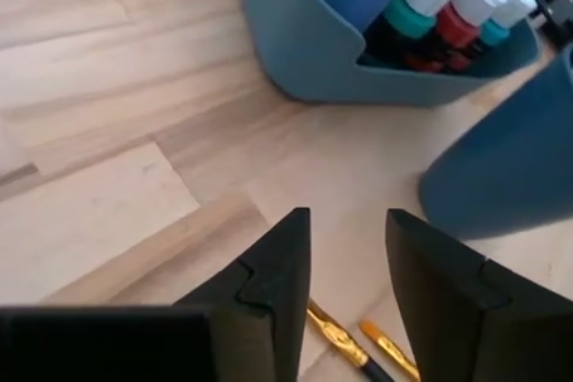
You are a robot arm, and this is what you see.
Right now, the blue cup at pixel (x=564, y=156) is 13.8 cm from the gripper tips.
